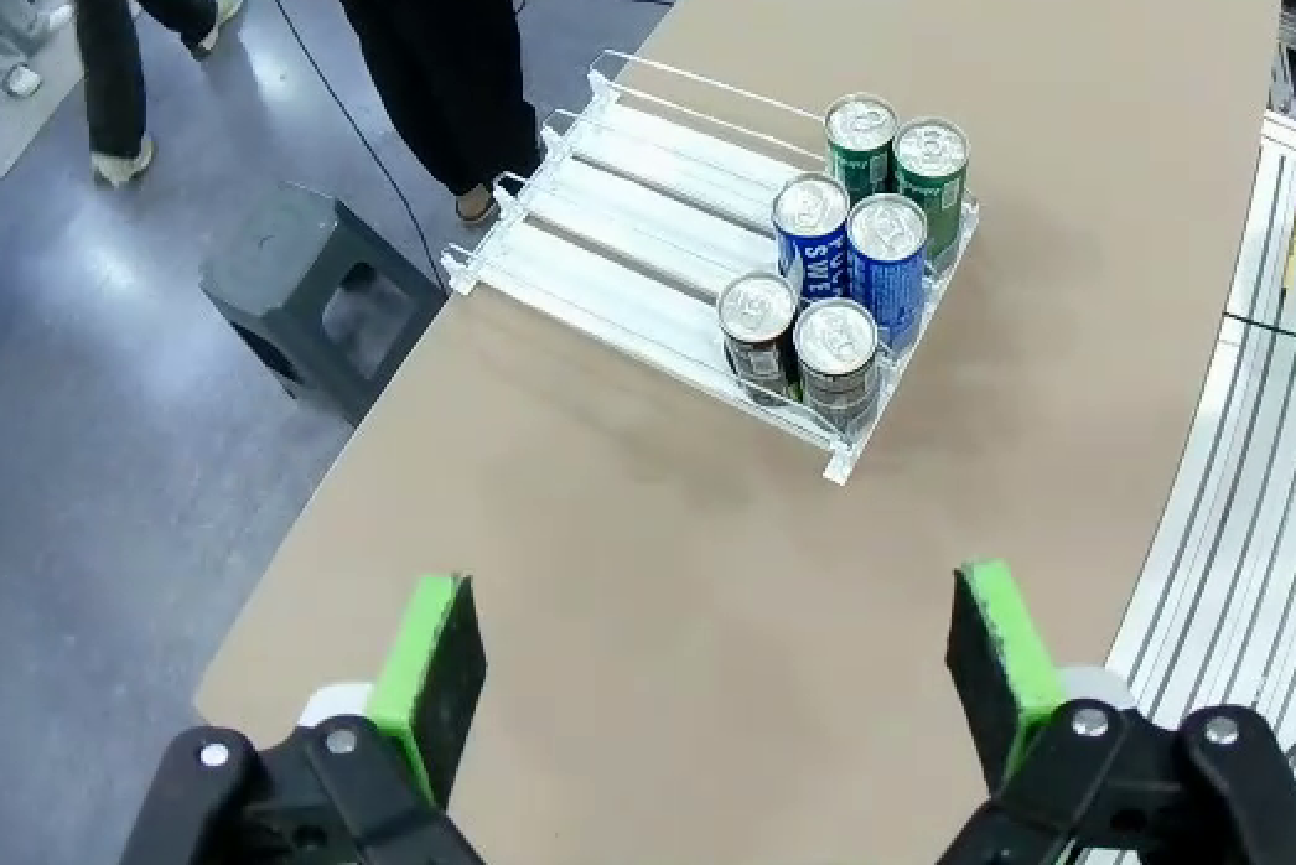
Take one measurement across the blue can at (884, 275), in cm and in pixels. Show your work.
Real span ≈ 4.7 cm
Edges: (851, 275), (923, 275)
Span in the image = 923 - 851 = 72 px
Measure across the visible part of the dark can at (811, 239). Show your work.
Real span ≈ 4.3 cm
Edges: (779, 239), (846, 239)
Span in the image = 846 - 779 = 67 px
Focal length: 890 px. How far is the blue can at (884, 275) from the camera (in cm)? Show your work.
Distance = focal length × real span / span in the image = 890 × 4.7 / 72 = 58.1 cm
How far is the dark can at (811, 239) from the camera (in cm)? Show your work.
Distance = focal length × real span / span in the image = 890 × 4.3 / 67 = 57.1 cm
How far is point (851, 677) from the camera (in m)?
0.56
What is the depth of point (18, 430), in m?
1.84
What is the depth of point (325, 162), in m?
2.09
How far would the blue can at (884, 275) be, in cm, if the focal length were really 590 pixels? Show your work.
Distance = focal length × real span / span in the image = 590 × 4.7 / 72 = 38.5 cm
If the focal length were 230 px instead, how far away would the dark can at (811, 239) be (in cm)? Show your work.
Distance = focal length × real span / span in the image = 230 × 4.3 / 67 = 14.8 cm
